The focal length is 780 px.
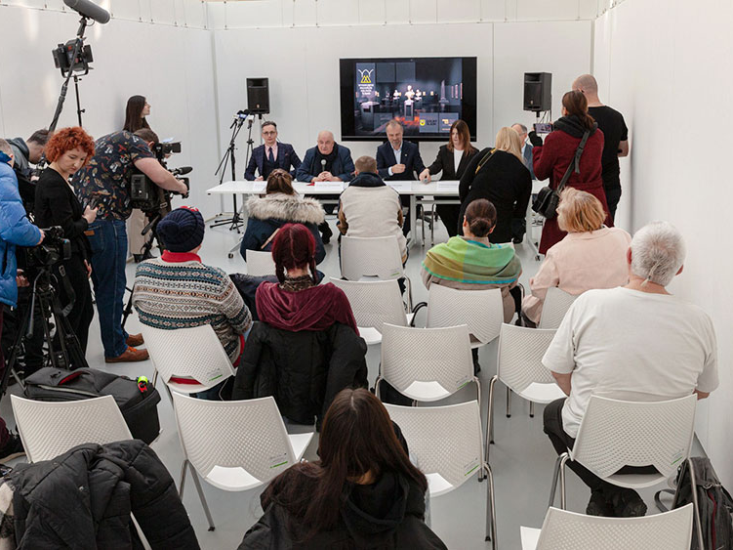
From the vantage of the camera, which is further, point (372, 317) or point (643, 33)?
point (643, 33)

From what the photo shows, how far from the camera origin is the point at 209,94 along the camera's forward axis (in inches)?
418

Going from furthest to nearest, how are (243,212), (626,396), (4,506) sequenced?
(243,212) → (626,396) → (4,506)

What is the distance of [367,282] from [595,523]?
2.44m

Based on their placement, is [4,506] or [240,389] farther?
[240,389]

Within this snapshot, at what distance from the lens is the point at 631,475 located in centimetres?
277

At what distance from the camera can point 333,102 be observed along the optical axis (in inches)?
419

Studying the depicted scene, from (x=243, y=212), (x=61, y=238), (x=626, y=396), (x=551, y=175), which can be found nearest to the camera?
(x=626, y=396)

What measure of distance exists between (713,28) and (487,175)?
6.85ft

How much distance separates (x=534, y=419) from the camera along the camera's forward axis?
4.25 metres

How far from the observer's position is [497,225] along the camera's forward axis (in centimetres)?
588

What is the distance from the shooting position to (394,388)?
144 inches

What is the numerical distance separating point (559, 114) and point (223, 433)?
27.9ft

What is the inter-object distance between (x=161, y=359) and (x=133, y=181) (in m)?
1.77

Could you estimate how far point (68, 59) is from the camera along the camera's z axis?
6.56m

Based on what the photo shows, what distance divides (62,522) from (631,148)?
5.43 metres

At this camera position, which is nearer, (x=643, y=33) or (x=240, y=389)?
(x=240, y=389)

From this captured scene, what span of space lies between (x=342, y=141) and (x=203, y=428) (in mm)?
8210

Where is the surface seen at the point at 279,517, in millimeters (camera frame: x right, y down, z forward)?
(-197, 550, 1769)

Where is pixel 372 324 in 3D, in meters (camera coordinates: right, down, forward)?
(0.03, 0.28, 4.37)

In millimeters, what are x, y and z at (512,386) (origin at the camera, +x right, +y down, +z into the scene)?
(659, 502, 3546)

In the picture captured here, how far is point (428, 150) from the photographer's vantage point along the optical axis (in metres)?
10.6

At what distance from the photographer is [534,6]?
10097mm
